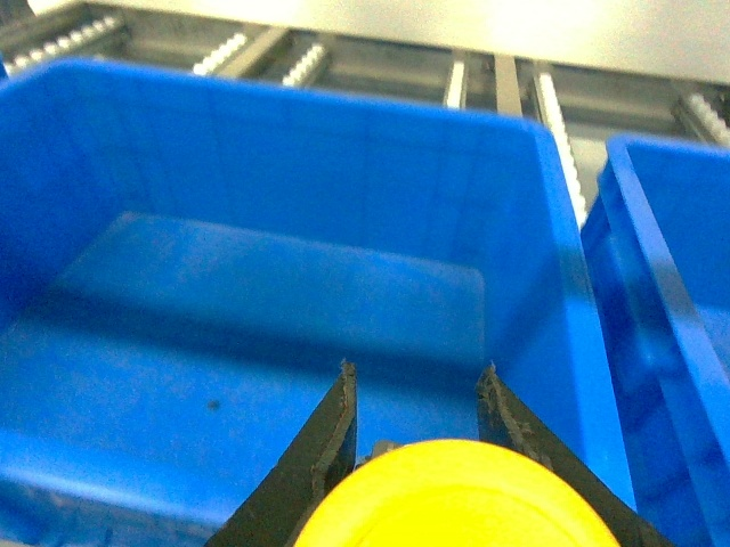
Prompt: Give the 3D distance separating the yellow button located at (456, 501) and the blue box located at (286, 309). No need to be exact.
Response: 371 millimeters

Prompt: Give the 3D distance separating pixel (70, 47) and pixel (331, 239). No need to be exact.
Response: 774 millimeters

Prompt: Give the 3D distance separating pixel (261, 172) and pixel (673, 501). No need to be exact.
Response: 382 millimeters

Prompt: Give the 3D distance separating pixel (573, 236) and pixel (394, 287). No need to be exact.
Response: 201 millimeters

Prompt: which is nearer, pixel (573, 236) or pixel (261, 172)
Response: pixel (573, 236)

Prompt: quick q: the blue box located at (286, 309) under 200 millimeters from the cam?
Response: no

